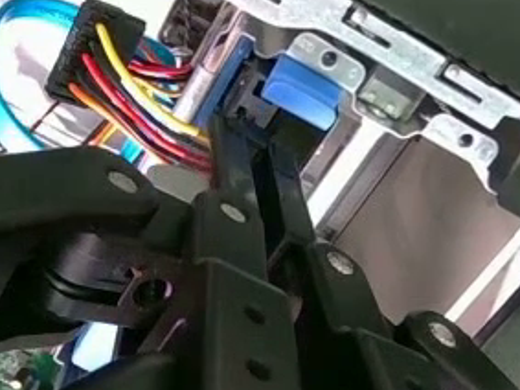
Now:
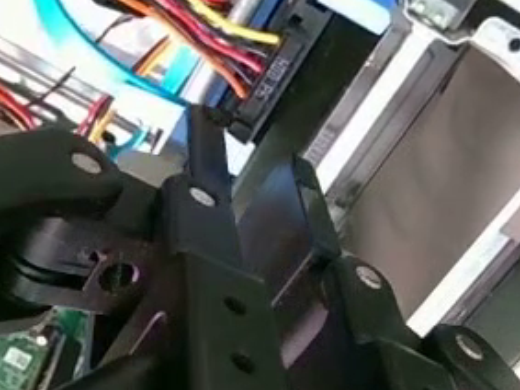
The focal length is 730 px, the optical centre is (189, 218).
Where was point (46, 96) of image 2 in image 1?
hidden
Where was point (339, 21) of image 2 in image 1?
[284, 115]
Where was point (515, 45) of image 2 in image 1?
[466, 140]
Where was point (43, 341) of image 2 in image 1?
[17, 384]
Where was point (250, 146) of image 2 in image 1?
hidden
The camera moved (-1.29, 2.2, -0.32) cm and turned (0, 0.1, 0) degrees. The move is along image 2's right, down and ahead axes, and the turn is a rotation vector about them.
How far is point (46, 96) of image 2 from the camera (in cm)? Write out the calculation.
Match in image 1: hidden, so can't triangulate
Depth ≈ 34.3 cm
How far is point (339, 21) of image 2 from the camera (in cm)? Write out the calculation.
Match in image 1: (284, 115)
Lens distortion: small
Corrected for the turn = (284, 115) rotated by (0, -0.1, 0) degrees = (283, 115)
Parallax in y = 115 - 21 = 94 px
Pixels from centre = 115 - 218 = -103 px
Depth = (focal length * move down - pixels from centre * move ahead) / parallax = (730 * 2.2 - (-103) * (-0.32)) / 94 = (1606 - 32.96) / 94 = 1573.04 / 94 = 16.7 cm
